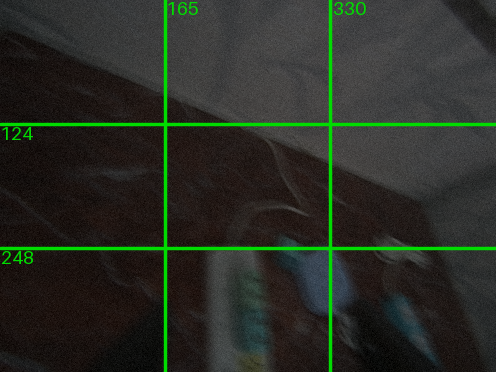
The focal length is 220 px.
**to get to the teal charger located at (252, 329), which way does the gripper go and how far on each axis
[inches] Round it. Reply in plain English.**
0in left, 6in down and 4in forward to reach the teal charger located at (252, 329).

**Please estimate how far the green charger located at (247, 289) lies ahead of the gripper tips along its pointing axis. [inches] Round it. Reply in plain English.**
Estimated 5in.

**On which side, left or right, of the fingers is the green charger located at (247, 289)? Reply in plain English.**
Left, judging by the image.

